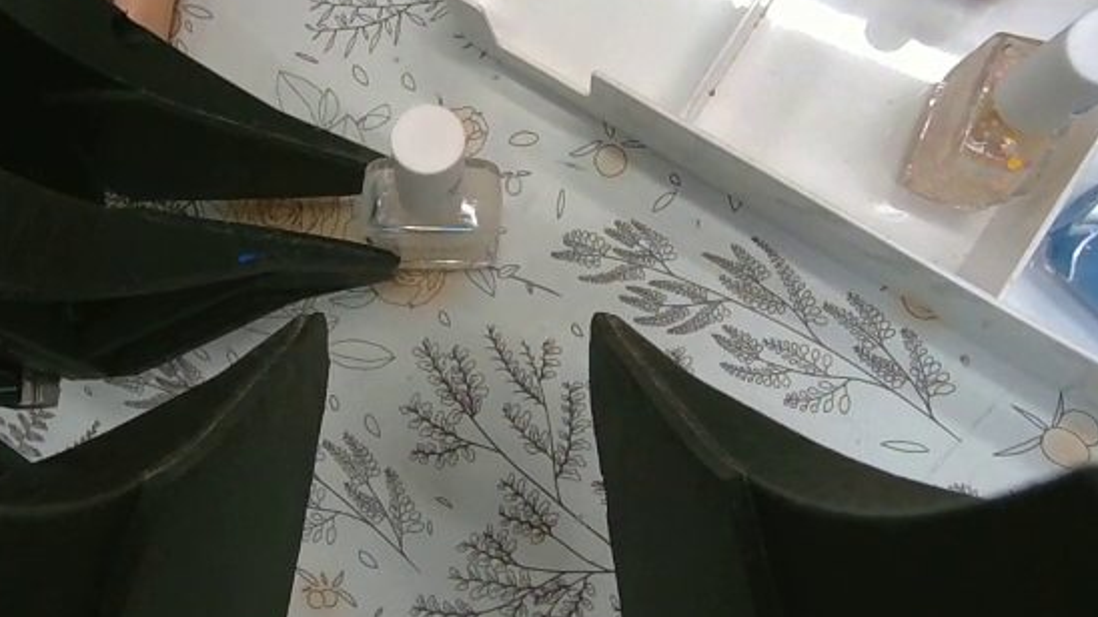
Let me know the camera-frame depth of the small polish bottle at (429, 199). 17.5 centimetres.
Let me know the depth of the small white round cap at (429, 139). 15.8 centimetres.
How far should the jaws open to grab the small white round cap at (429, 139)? It measures about 1.4 centimetres.
